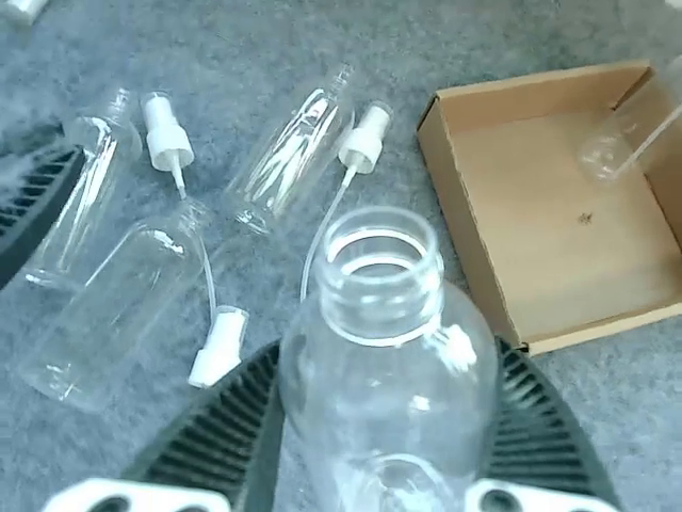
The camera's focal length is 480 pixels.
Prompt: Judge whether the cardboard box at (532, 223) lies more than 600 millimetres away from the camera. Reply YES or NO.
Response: NO.

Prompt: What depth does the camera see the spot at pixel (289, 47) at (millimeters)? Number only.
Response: 320

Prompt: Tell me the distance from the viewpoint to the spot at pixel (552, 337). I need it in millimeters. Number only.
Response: 239

